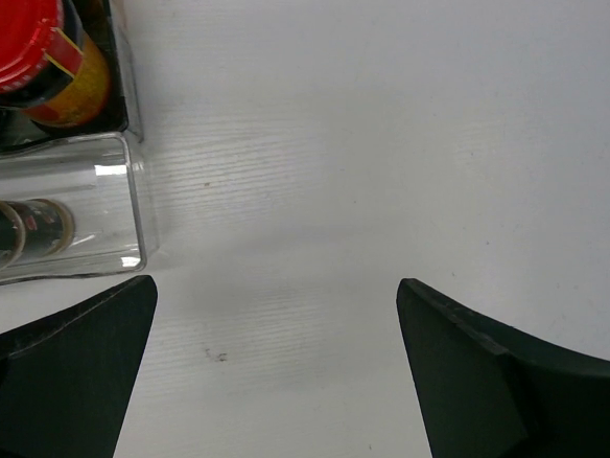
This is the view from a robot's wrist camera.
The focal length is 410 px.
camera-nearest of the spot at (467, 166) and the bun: not in the image
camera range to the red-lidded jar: 15.1 cm
